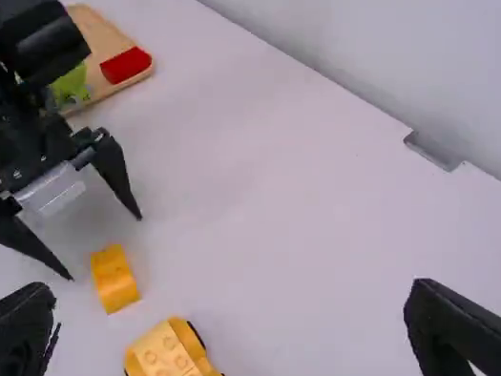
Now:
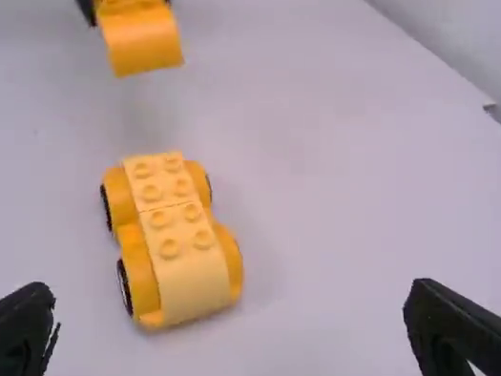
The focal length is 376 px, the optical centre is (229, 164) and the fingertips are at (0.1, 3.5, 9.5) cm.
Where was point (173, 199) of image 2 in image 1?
[177, 374]
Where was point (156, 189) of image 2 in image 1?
[163, 371]
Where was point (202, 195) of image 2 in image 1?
[195, 354]
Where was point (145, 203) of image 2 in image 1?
out of view
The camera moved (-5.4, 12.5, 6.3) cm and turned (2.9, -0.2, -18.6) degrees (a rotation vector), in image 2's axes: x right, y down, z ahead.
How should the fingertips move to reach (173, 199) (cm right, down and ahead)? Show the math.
In image 1: (177, 374)
Lens distortion: small
Corrected for the turn = (177, 374) rotated by (-2.9, 0.2, 18.6) degrees = (108, 371)
Parallax in y = 371 - 199 = 172 px
Pixels from centre = 371 - 164 = 207 px
Depth = (focal length * move down - pixels from centre * move ahead) / parallax = (376 * 12.5 - 207 * 6.3) / 172 = (4700 - 1304.1) / 172 = 3395.9 / 172 = 19.7 cm
Right of the camera = (x - centre x) * depth / focal length = (173 - 229) * 19.7 / 376 = -2.9 cm
Down from the camera = (y - centre y) * depth / focal length = (199 - 164) * 19.7 / 376 = 1.8 cm
From the fingertips = (right, down, depth) - fingertips = (-2.9, 1.8, 19.7) - (0.1, 3.5, 9.5) = (-3.0, -1.7, 10.2) cm
If I closed now, would that point be between the fingertips? no
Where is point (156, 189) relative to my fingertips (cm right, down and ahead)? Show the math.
In image 1: (163, 371)
Lens distortion: small
Corrected for the turn = (163, 371) rotated by (-2.9, 0.2, 18.6) degrees = (95, 363)
Parallax in y = 363 - 189 = 174 px
Pixels from centre = 363 - 164 = 199 px
Depth = (focal length * move down - pixels from centre * move ahead) / parallax = (376 * 12.5 - 199 * 6.3) / 174 = (4700 - 1253.7) / 174 = 3446.3 / 174 = 19.8 cm
Right of the camera = (x - centre x) * depth / focal length = (156 - 229) * 19.8 / 376 = -3.8 cm
Down from the camera = (y - centre y) * depth / focal length = (189 - 164) * 19.8 / 376 = 1.3 cm
From the fingertips = (right, down, depth) - fingertips = (-3.8, 1.3, 19.8) - (0.1, 3.5, 9.5) = (-3.9, -2.2, 10.3) cm
If I closed now, would that point be between the fingertips? no
